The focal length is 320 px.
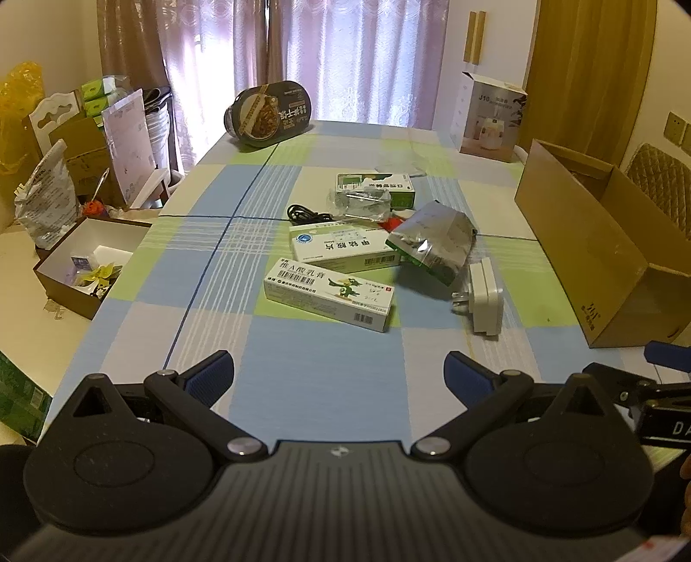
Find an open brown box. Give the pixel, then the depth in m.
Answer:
(87, 263), 0.681 m

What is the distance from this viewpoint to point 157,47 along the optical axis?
1.146 metres

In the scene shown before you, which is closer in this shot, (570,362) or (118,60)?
(570,362)

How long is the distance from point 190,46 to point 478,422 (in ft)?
5.846

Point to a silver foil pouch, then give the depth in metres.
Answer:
[432,246], 0.323 metres

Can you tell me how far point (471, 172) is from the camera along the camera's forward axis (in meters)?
0.598

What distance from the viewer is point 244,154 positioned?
589 millimetres

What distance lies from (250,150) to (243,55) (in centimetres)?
103.9

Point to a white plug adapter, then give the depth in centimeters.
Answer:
(486,298), 27.4 centimeters

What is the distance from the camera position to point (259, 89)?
1.820 feet

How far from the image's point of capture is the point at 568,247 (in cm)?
35.5

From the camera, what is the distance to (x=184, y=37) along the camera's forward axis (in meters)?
1.133

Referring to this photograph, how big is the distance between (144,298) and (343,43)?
1483 millimetres

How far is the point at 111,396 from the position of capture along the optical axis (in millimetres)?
66

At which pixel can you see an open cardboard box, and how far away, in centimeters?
(592, 250), 30.0 centimeters

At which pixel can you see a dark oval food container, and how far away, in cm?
(268, 114), 59.1 cm

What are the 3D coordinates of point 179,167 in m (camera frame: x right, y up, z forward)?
(-0.918, 0.613, 1.611)

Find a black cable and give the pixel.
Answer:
(302, 214)

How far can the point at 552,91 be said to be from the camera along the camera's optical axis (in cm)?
64.2

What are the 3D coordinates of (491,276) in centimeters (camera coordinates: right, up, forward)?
(14.4, -0.2, 28.3)

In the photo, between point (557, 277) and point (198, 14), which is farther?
point (198, 14)

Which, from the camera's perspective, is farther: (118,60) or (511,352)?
(118,60)

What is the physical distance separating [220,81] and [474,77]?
4.178ft
